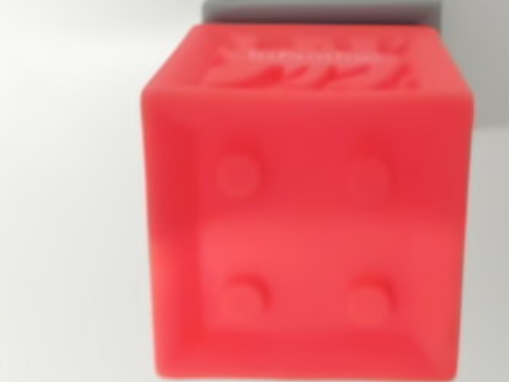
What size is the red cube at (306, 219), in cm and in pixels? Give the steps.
True size ≈ 7.2 cm
Opposite edges: (304, 378), (309, 25)
Size in pixels = √((309 - 304)² + (378 - 25)²) = 353 px
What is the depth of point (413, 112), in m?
0.128
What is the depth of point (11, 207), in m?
0.246
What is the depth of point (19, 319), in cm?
25.7
